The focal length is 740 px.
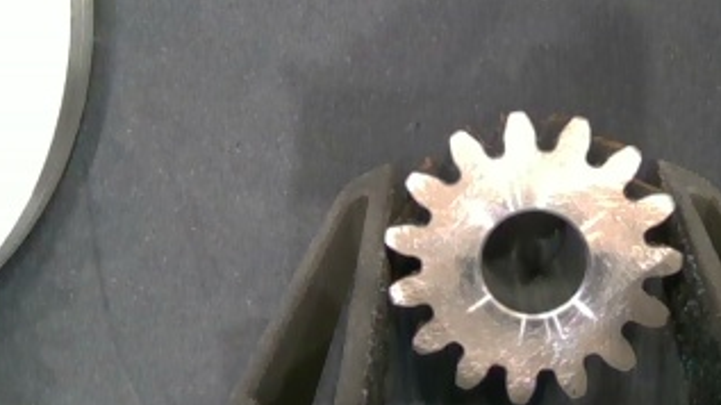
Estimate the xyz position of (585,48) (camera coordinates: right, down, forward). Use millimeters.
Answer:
(37, -25, 119)

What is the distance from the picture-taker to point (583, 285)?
103 millimetres

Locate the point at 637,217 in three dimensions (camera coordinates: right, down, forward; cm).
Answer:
(3.9, 0.2, 10.0)

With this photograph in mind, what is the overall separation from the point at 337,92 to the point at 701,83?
2.38 inches

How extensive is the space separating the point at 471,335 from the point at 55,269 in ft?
0.257

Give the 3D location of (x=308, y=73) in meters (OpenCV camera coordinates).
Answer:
(-0.008, -0.022, 0.127)

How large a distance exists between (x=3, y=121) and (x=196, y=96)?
31 millimetres

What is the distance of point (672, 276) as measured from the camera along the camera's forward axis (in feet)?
0.345

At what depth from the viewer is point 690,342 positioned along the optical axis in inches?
3.77

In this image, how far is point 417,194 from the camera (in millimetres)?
106

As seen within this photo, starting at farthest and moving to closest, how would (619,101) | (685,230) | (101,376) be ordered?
(101,376) > (619,101) > (685,230)

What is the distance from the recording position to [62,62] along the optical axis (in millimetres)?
127

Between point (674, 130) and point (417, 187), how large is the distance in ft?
0.153

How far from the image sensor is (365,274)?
96 millimetres

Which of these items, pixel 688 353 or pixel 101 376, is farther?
pixel 101 376

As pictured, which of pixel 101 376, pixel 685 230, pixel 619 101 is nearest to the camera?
pixel 685 230

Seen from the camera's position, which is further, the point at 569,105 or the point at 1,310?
the point at 1,310

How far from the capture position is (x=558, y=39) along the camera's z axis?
0.119 meters

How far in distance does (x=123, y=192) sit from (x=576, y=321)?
0.081m

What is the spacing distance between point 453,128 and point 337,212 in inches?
1.10

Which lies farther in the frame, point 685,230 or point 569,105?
point 569,105

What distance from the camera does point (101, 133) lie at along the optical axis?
0.134 meters

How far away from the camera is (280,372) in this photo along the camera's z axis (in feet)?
0.277
